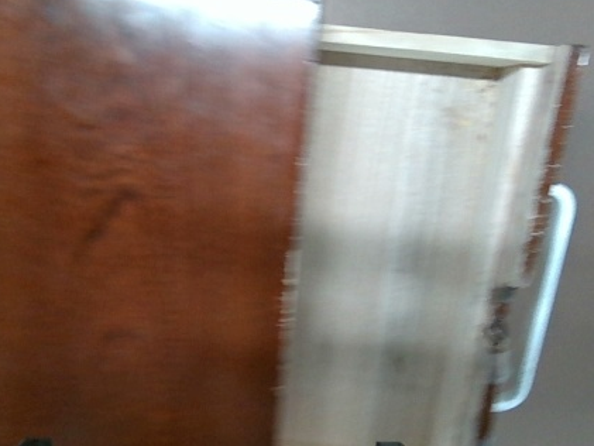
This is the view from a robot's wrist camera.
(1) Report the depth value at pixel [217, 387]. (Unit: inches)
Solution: 13.3 in
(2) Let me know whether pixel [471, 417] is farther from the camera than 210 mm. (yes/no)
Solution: yes
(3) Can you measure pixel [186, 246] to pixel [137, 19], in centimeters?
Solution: 12.8 cm
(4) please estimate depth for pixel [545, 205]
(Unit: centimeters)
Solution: 33.2 cm
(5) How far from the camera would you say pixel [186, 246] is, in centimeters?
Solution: 31.8 cm
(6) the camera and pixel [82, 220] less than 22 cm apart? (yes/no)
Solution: no
